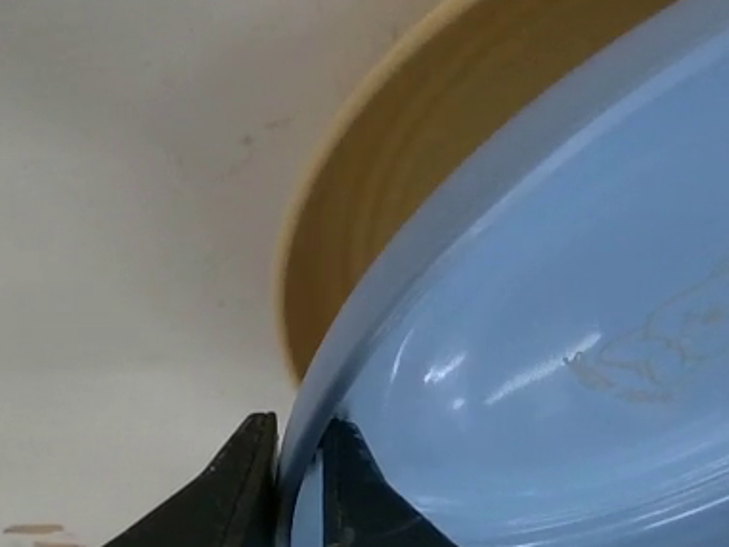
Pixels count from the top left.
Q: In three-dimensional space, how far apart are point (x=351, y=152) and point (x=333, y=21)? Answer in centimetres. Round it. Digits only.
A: 3
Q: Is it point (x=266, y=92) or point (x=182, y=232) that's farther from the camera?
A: point (x=182, y=232)
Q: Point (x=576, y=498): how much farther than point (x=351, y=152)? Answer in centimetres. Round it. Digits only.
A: 5
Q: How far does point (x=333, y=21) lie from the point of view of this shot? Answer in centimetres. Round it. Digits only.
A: 15
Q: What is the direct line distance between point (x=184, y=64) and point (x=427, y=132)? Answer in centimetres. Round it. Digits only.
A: 5
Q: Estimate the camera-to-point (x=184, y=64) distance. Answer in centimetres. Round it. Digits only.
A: 15
